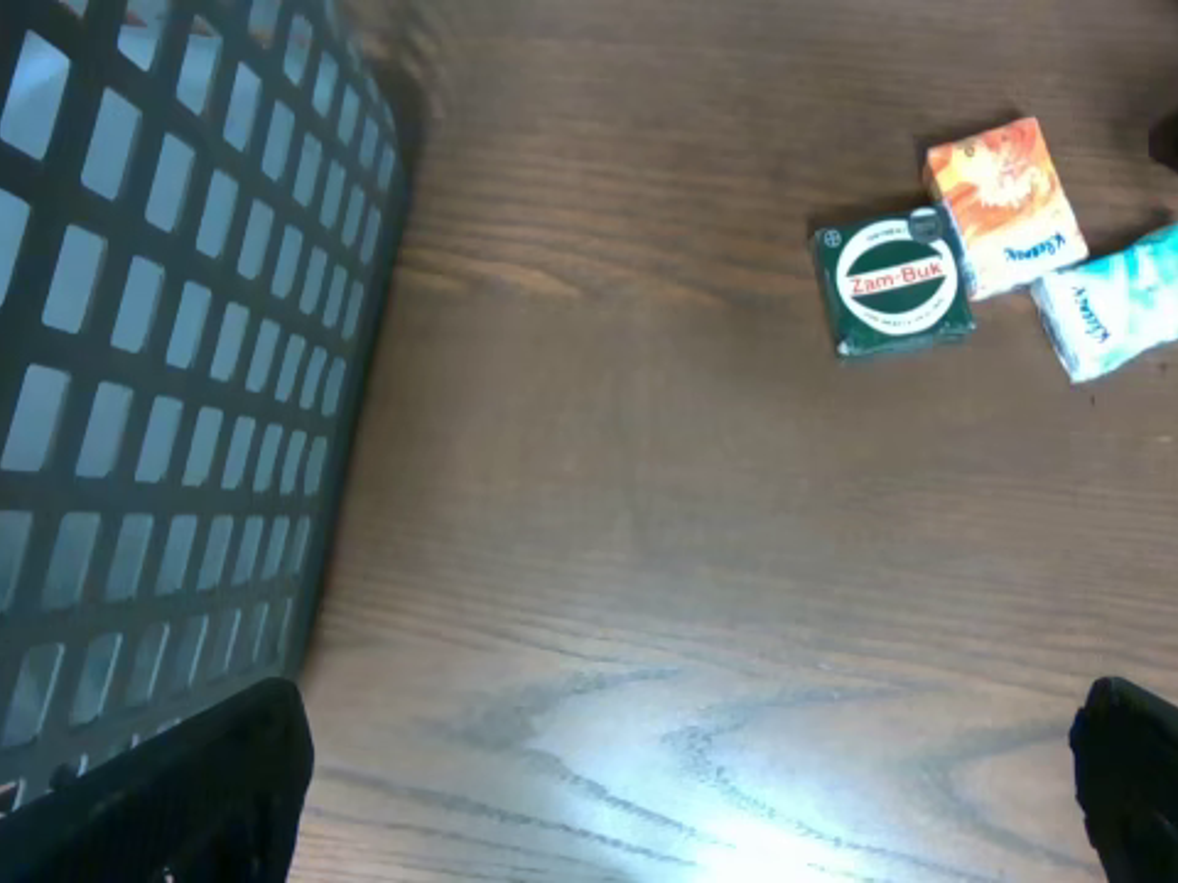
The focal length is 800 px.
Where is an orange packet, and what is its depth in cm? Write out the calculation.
Position in the image: (997, 185)
Edge pixels: (975, 136), (1032, 280)
Span in pixels = sqrt((1032 - 975)**2 + (280 - 136)**2) = 155 px
Actual span ~ 7.4 cm
Distance from the camera = focal length * actual span / span in pixels = 800 * 7.4 / 155 = 38.2 cm
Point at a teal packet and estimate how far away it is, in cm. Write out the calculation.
Position in the image: (1137, 298)
Edge pixels: (1115, 256), (1152, 346)
Span in pixels = sqrt((1152 - 1115)**2 + (346 - 256)**2) = 97 px
Actual span ~ 4.4 cm
Distance from the camera = focal length * actual span / span in pixels = 800 * 4.4 / 97 = 36.3 cm
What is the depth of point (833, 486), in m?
0.39
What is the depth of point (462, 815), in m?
0.38
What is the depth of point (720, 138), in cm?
41.2
